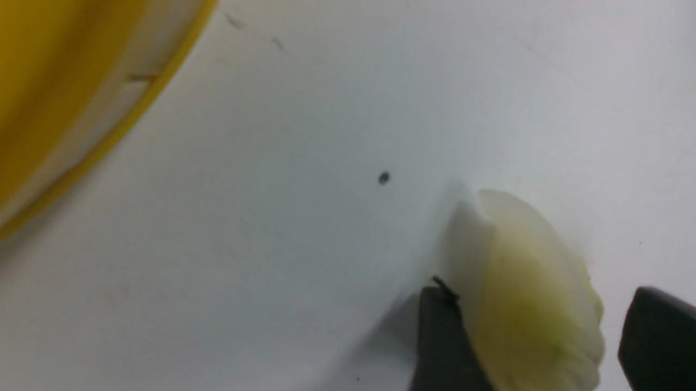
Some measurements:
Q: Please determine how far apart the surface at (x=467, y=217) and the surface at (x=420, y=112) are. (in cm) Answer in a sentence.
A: Between the surface at (x=467, y=217) and the surface at (x=420, y=112), the distance is 2.7cm.
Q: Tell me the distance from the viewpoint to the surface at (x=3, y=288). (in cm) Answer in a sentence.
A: The surface at (x=3, y=288) is at a depth of 9.1cm.
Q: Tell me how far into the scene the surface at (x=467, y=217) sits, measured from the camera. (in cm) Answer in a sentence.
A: The surface at (x=467, y=217) lies at roughly 11.2cm from the camera.
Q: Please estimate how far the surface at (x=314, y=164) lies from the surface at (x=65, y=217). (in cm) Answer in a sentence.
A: The surface at (x=314, y=164) and the surface at (x=65, y=217) are 4.7cm apart.
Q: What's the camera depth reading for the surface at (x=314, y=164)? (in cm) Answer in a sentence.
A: The distance between the lens and the surface at (x=314, y=164) is 10.0cm.
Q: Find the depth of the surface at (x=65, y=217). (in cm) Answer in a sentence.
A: Seen from the camera, the surface at (x=65, y=217) lies at a depth of 9.1cm.
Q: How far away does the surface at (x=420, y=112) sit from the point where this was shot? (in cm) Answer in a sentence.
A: Seen from the camera, the surface at (x=420, y=112) lies at a depth of 10.3cm.
